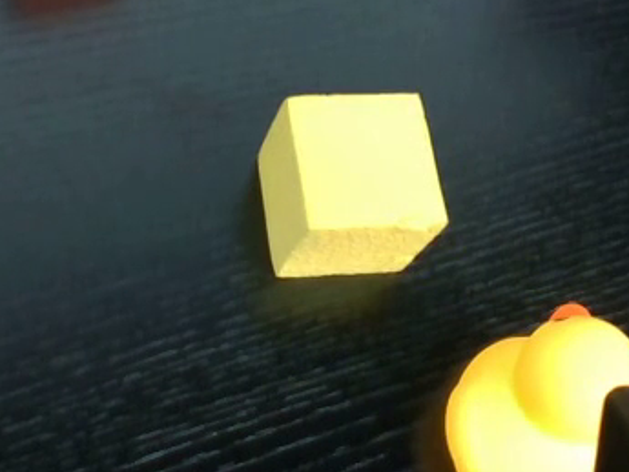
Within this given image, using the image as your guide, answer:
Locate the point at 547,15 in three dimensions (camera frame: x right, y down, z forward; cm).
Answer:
(7.5, -7.1, 35.8)

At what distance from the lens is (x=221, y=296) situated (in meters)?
0.29

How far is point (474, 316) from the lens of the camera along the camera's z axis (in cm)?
30.8

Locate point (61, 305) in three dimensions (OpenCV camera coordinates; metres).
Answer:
(-0.065, 0.018, 0.279)

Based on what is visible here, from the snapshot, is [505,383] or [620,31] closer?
[505,383]

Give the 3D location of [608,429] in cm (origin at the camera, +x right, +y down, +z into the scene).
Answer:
(2.9, 1.9, 11.3)

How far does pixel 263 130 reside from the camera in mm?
314

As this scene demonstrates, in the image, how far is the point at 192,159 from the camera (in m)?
0.30

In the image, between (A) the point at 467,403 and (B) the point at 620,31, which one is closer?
(A) the point at 467,403

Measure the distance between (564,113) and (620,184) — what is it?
2.8 cm

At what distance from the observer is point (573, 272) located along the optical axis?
322 mm

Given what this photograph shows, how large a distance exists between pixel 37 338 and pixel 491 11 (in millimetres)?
178

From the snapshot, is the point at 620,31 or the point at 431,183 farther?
the point at 620,31

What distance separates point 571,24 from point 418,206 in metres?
0.12

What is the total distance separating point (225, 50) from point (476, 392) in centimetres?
12.4

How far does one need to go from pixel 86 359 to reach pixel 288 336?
5.3 cm

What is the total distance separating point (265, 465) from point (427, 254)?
7.7cm

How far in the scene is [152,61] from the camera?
31.5 centimetres

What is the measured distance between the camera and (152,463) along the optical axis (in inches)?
10.62

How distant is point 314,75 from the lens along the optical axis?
327 mm

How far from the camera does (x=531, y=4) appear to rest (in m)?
0.36
